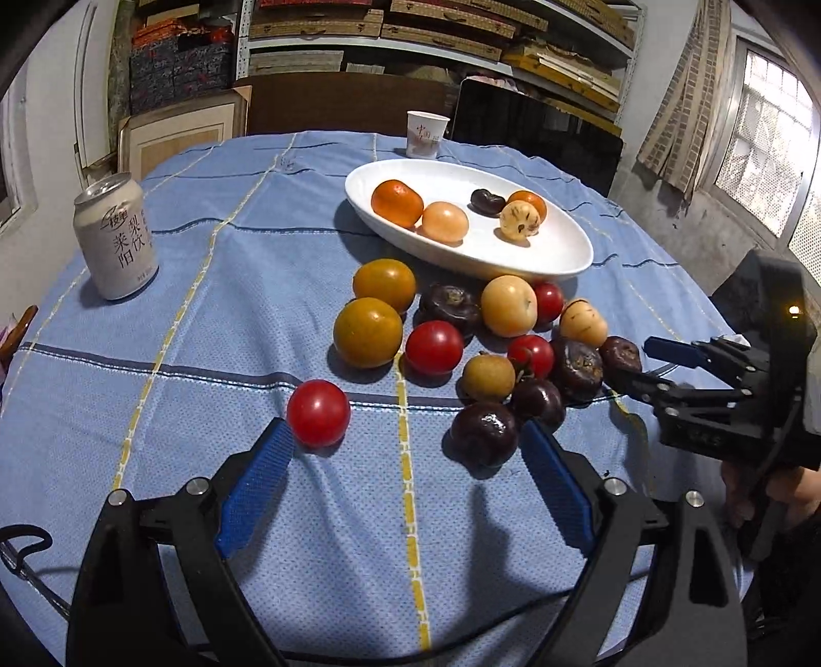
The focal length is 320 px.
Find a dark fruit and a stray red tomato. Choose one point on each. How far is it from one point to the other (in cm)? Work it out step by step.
Dark fruit: pixel (483, 433), depth ~ 13.3 cm
Stray red tomato: pixel (318, 413), depth ~ 12.6 cm
Offset across the image ~ 7.2 cm
Depth offset = 13.3 - 12.6 = 0.7 cm
Straight-line distance = sqrt(offset across the image**2 + depth offset**2) = sqrt(7.2**2 + 0.7**2) = 7.2 cm
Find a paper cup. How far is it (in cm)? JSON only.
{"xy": [426, 134], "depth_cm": 44.2}
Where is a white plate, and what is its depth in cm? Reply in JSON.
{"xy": [513, 267], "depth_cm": 20.0}
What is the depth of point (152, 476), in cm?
10.5
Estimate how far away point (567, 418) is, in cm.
17.2
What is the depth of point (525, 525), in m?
0.12
